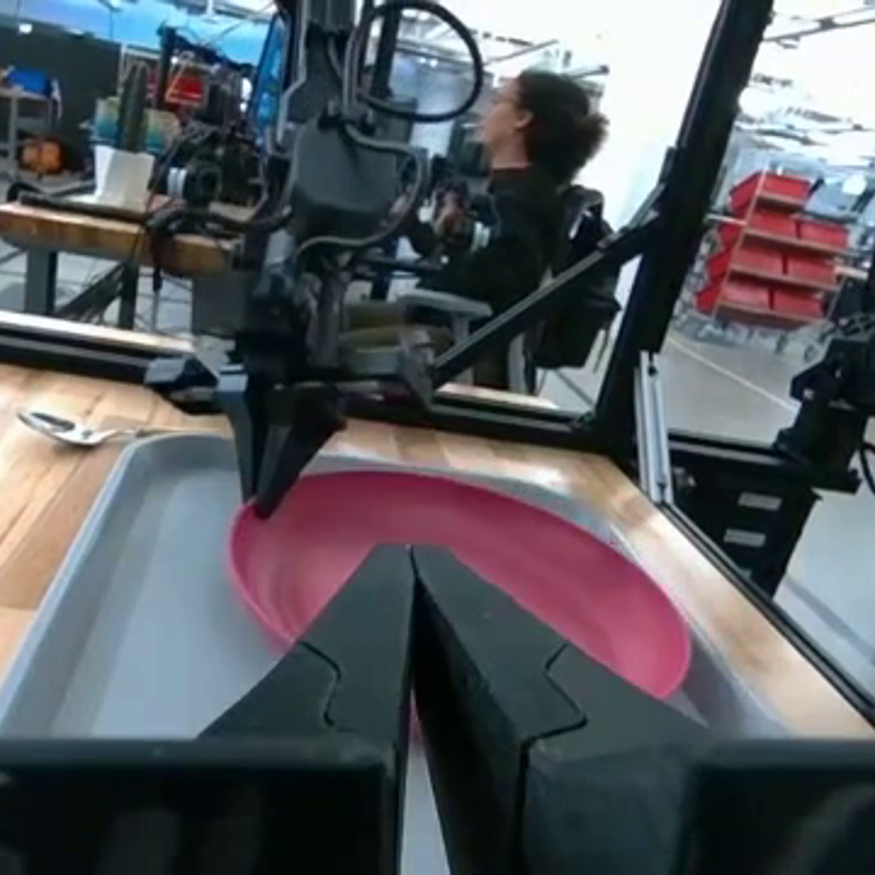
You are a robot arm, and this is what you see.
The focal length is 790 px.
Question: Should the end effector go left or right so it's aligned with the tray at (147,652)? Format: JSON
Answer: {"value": "left"}

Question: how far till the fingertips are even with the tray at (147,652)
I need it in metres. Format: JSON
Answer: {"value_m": 0.227}

